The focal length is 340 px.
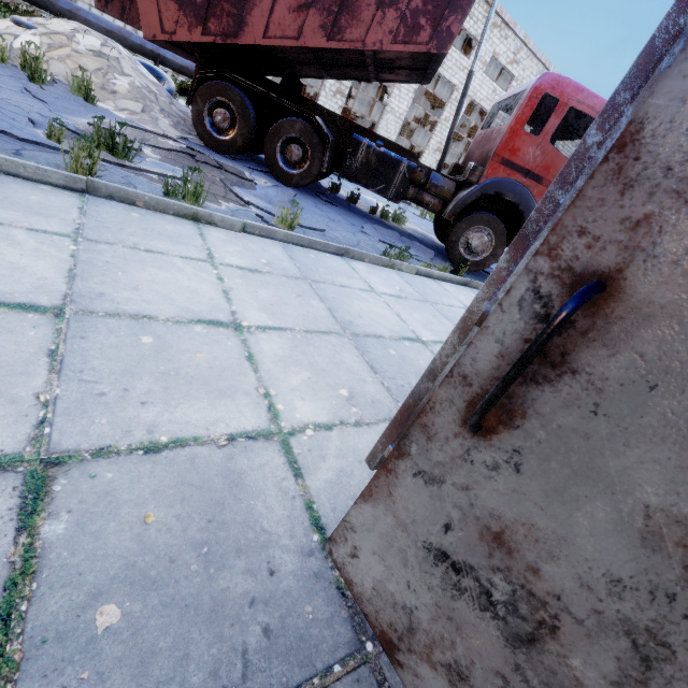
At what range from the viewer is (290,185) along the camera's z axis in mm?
7414

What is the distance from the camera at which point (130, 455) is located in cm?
145

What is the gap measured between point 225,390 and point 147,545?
2.86 ft

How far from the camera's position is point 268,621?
1.18 meters

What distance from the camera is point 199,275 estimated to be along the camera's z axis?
2.90 meters

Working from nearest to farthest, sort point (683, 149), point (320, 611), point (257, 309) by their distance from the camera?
1. point (683, 149)
2. point (320, 611)
3. point (257, 309)

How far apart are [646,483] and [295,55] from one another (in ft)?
29.1

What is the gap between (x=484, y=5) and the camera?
68.5 feet

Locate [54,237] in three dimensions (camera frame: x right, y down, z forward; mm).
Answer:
(-2112, -780, 2508)

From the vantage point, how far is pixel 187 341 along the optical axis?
85.8 inches

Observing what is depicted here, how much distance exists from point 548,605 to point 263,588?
95 centimetres

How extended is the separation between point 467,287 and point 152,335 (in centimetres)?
598

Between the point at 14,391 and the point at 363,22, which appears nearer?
the point at 14,391

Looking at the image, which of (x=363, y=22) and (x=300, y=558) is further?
(x=363, y=22)

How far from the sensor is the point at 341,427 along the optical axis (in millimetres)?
2113

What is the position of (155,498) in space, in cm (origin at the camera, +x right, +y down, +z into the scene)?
(-74, 61, 136)

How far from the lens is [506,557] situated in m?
0.84

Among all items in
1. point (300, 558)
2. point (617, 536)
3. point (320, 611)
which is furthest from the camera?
point (300, 558)

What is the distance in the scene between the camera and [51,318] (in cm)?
188

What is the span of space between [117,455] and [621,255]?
5.84 feet

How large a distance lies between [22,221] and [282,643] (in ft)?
10.3

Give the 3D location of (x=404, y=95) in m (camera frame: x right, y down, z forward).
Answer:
(3.90, -15.99, 22.11)

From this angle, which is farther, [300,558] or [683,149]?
[300,558]
